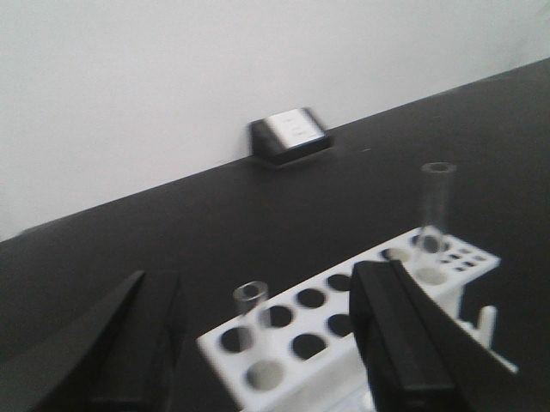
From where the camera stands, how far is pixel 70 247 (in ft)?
1.873

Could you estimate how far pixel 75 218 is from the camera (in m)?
0.648

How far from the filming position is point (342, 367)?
26.7 cm

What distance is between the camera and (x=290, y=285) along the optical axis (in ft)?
1.518

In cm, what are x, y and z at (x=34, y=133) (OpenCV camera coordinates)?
(-32.5, -7.6, 59.9)

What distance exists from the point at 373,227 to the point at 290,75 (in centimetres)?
40.5

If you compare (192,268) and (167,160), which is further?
(167,160)

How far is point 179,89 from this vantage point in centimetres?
71.0

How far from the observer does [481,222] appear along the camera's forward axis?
547 millimetres

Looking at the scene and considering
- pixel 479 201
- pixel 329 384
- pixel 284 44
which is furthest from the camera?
pixel 284 44

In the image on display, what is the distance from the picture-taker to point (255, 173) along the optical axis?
75.3cm

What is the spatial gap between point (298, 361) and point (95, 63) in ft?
1.757

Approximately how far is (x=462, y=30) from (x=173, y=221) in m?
0.964

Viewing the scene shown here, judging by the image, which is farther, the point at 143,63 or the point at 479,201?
the point at 143,63

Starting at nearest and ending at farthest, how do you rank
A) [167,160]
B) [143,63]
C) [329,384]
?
[329,384] < [143,63] < [167,160]

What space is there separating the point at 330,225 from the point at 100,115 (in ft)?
1.251

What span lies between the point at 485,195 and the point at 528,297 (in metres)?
0.230

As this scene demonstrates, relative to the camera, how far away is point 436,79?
114.0 cm

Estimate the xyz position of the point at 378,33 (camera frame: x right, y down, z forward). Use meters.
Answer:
(0.250, -0.345, 0.951)

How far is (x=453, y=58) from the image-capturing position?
3.792 ft

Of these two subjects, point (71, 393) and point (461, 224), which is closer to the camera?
point (71, 393)

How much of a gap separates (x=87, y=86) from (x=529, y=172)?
68.9 cm

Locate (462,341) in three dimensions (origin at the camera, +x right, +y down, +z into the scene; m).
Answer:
(0.038, 0.030, 0.082)
